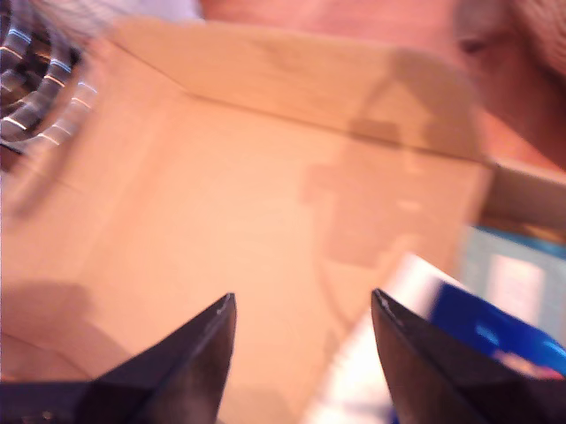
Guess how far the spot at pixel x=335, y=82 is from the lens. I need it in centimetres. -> 19.7 centimetres.
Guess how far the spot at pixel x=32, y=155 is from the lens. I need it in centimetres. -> 24.3 centimetres.
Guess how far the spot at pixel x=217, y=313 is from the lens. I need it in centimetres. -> 11.4 centimetres.
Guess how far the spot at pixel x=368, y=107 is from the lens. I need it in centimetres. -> 20.3 centimetres.
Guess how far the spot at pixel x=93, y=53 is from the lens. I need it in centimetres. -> 25.6 centimetres.
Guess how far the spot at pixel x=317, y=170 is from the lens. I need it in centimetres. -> 22.6 centimetres.
